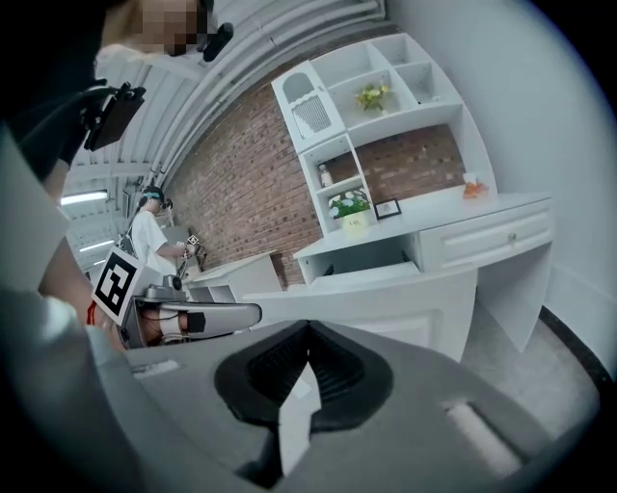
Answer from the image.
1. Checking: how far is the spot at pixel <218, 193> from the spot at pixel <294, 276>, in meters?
About 1.312 meters.
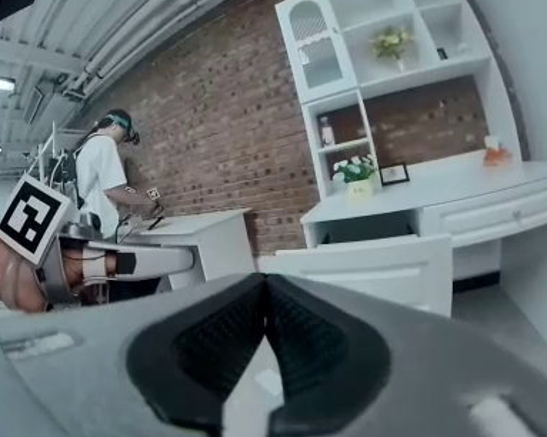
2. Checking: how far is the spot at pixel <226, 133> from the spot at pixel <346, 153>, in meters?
About 0.905 meters.
